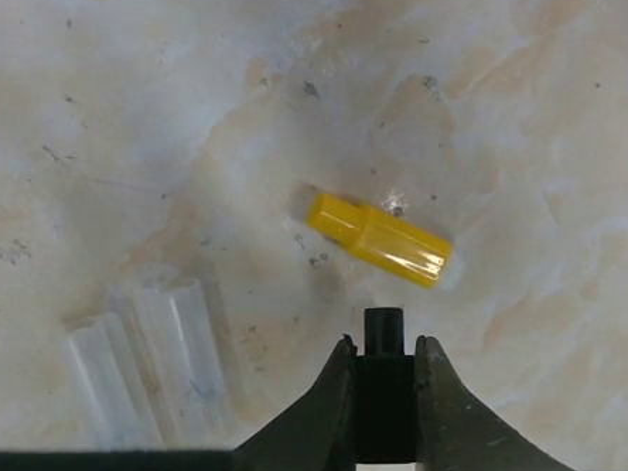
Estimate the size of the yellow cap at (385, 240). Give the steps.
Real span ≈ 3.6 cm
Edge pixels: (311, 207), (444, 268)
Span in pixels = √((444 - 311)² + (268 - 207)²) = 146 px
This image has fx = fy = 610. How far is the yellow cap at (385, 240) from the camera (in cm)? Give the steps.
Depth = focal length × real span / span in pixels = 610 × 3.6 / 146 = 15.0 cm
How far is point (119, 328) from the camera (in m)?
0.140
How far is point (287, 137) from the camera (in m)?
0.142
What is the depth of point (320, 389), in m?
0.109
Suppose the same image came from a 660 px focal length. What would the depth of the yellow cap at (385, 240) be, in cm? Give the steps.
Depth = focal length × real span / span in pixels = 660 × 3.6 / 146 = 16.3 cm
